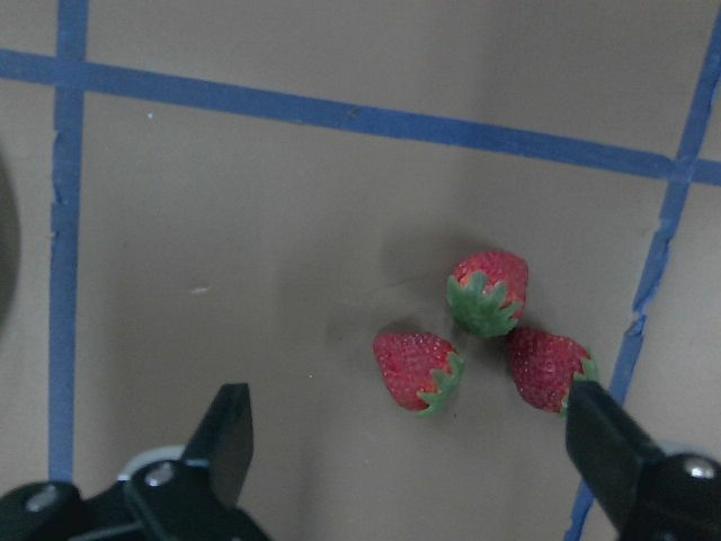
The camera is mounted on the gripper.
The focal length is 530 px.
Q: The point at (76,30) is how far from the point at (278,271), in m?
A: roughly 0.108 m
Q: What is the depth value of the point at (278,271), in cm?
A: The point at (278,271) sits about 20.8 cm away.
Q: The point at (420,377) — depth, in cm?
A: Looks like 19.6 cm.
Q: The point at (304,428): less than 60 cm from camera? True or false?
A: true
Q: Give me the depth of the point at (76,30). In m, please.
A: It's about 0.179 m away.
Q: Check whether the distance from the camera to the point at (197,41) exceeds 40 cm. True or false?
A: false
